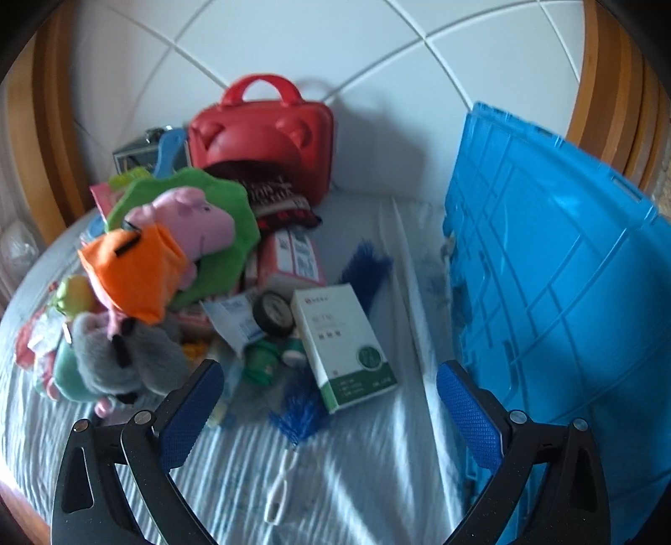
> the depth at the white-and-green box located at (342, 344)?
about 26.9 centimetres
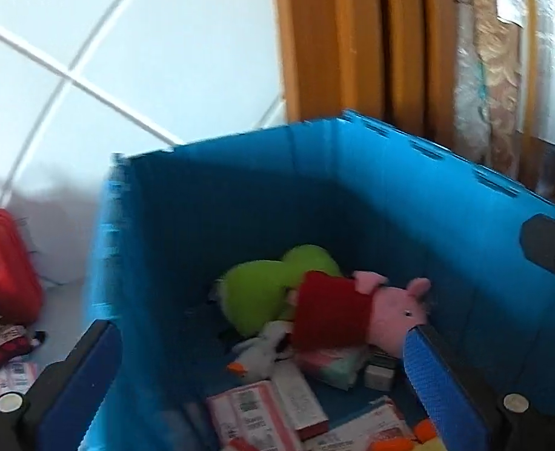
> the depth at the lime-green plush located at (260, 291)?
about 54.0 centimetres
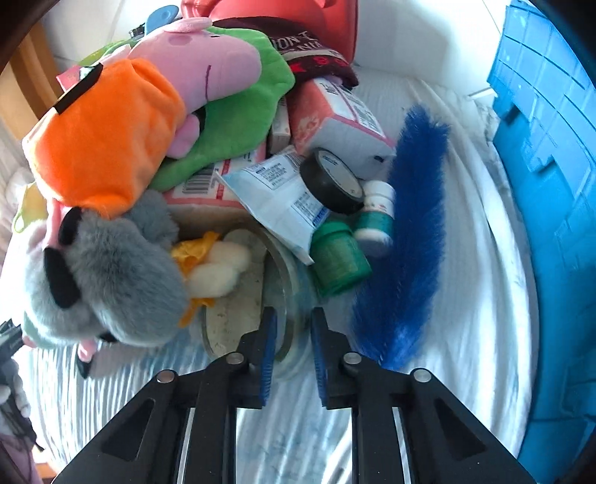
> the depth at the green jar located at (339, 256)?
about 14.6 centimetres
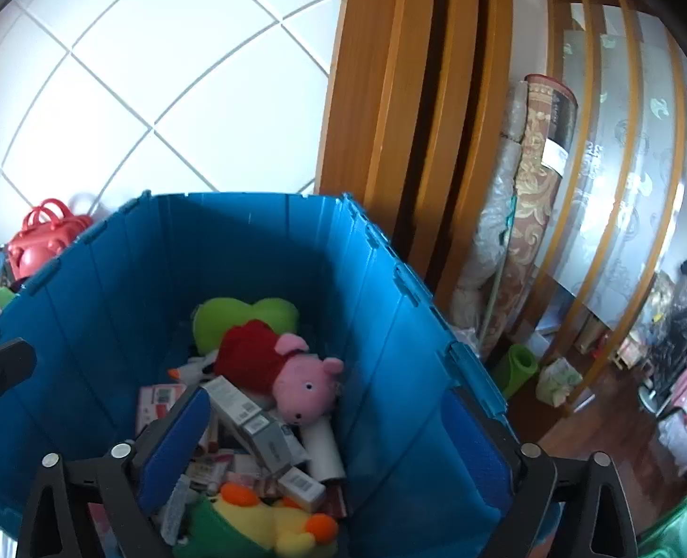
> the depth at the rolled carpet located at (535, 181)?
about 76.8 centimetres
